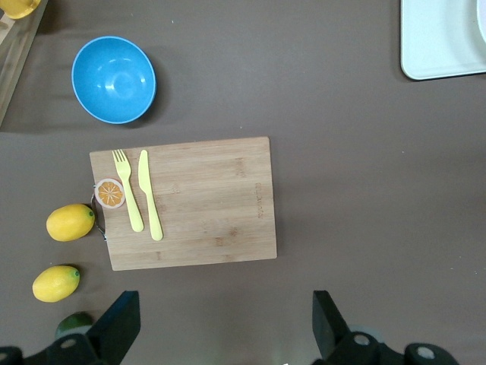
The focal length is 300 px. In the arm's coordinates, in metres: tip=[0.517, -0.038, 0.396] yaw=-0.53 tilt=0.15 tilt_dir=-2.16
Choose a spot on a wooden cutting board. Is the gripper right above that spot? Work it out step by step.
Wooden cutting board: pixel (213, 189)
Where the gripper would land: (241, 169)
Error right in the picture: about -0.053 m
Error up in the picture: about -0.038 m
Picture right, in the arm's axes = (cos(yaw), sin(yaw)) = (cos(-0.53), sin(-0.53)) = (0.863, -0.506)
Picture up, in the arm's axes = (-sin(yaw), cos(yaw)) = (0.506, 0.863)
Move = error right * picture right + error up * picture up = -0.053 * (0.863, -0.506) + (-0.038) * (0.506, 0.863) = (-0.065, -0.006) m
Goal = tip + move = (0.517, -0.038) + (-0.065, -0.006) = (0.452, -0.044) m
Length of the move = sqrt((-0.065)^2 + (-0.006)^2) = 0.065 m
Lined up (within 0.02 m)? 0.065 >= 0.02, so no
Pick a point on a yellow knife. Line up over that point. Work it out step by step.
Yellow knife: pixel (144, 175)
Where the gripper would land: (241, 169)
Error right in the picture: about -0.179 m
Error up in the picture: about -0.007 m
Picture right, in the arm's axes = (cos(yaw), sin(yaw)) = (cos(-0.53), sin(-0.53)) = (0.863, -0.506)
Picture up, in the arm's axes = (-sin(yaw), cos(yaw)) = (0.506, 0.863)
Move = error right * picture right + error up * picture up = -0.179 * (0.863, -0.506) + (-0.007) * (0.506, 0.863) = (-0.158, 0.085) m
Goal = tip + move = (0.517, -0.038) + (-0.158, 0.085) = (0.359, 0.047) m
Length of the move = sqrt((-0.158)^2 + 0.085^2) = 0.179 m
Already lined up (within 0.02 m)? 0.179 >= 0.02, so no
